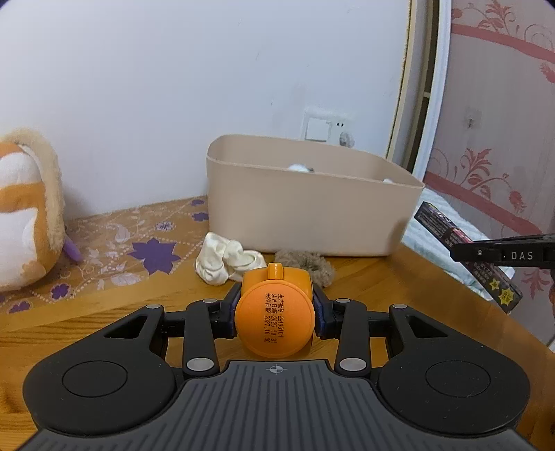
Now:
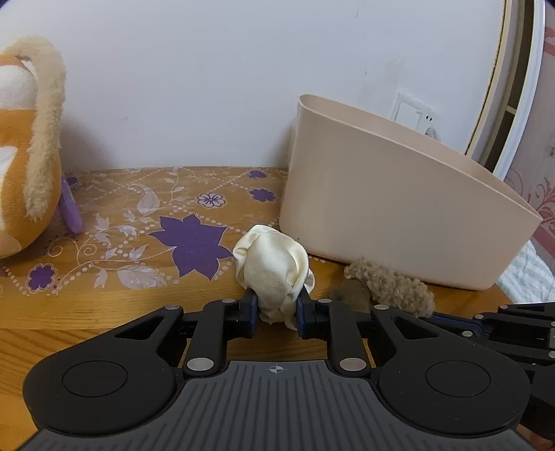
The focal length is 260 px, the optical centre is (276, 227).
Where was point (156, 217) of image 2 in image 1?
[129, 243]
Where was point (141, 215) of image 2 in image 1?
[119, 243]
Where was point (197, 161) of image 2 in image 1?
[152, 200]
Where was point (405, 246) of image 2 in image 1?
[294, 231]
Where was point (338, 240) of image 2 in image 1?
[246, 236]
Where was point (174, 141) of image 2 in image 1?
[133, 187]
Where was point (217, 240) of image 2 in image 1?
[170, 251]
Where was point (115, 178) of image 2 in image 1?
[95, 221]
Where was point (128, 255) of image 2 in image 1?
[115, 268]
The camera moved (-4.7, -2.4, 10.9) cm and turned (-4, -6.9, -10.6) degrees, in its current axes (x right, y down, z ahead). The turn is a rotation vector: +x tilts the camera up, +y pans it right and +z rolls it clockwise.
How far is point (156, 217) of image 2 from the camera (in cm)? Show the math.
In image 1: (129, 243)
Lens distortion: too large to triangulate
Estimated depth ≈ 22.2 cm
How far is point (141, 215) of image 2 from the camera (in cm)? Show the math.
In image 1: (119, 243)
Lens distortion: too large to triangulate
Estimated depth ≈ 21.9 cm
